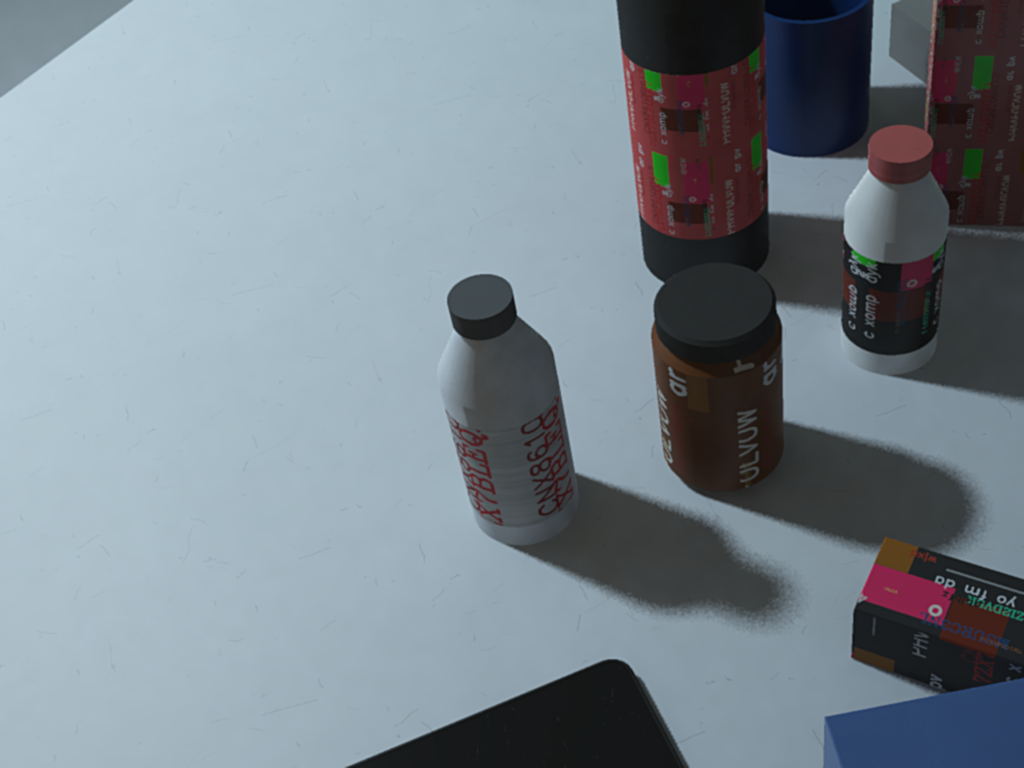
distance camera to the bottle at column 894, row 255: 689mm
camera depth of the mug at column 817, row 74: 842mm
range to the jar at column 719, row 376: 644mm
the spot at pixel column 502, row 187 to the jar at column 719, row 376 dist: 314mm
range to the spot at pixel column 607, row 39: 1017mm
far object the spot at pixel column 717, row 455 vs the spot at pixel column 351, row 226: The spot at pixel column 351, row 226
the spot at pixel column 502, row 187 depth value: 913mm
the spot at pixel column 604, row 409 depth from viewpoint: 762mm
